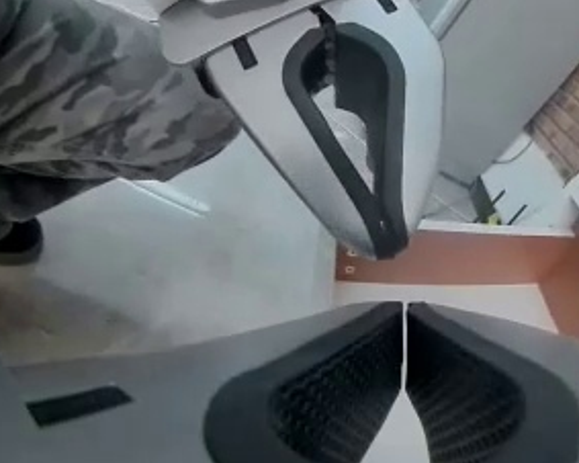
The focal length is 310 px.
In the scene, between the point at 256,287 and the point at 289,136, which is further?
the point at 256,287

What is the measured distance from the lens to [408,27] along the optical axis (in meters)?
0.11

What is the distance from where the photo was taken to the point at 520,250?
0.29m

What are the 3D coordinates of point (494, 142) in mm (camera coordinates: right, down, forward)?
(783, -327, 984)

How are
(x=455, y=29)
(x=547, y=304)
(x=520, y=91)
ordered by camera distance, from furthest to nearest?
(x=520, y=91)
(x=455, y=29)
(x=547, y=304)

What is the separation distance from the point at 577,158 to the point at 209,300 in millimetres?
1110

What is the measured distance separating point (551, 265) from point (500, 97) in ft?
2.78

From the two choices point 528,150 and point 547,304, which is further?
point 528,150

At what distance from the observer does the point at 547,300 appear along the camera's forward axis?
0.32 metres

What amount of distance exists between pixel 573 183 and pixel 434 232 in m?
0.17

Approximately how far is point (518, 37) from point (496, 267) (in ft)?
2.88

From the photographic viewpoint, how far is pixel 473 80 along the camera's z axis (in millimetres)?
823

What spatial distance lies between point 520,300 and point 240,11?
42.2cm

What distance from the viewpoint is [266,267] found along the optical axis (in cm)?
62.9

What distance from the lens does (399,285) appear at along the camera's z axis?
363mm

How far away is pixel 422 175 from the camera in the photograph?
109mm

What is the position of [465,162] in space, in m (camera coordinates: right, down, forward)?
(0.697, -0.259, 1.084)

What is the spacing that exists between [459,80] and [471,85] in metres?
0.05

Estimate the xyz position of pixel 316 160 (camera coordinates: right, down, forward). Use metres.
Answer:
(0.009, -0.025, 0.111)

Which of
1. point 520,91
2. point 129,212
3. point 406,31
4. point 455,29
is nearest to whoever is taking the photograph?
point 406,31

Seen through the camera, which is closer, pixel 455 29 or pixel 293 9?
pixel 293 9

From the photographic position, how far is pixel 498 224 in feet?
3.10

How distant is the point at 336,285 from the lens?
370 millimetres
